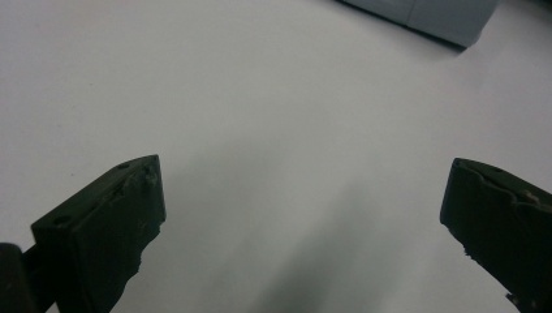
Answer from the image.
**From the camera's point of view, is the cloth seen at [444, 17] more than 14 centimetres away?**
yes

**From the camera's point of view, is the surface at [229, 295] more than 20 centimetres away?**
no

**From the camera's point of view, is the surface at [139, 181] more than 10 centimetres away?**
no

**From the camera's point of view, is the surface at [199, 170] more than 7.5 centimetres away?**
yes

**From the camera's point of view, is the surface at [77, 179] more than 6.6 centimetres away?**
yes

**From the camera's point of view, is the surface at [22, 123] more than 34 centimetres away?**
no

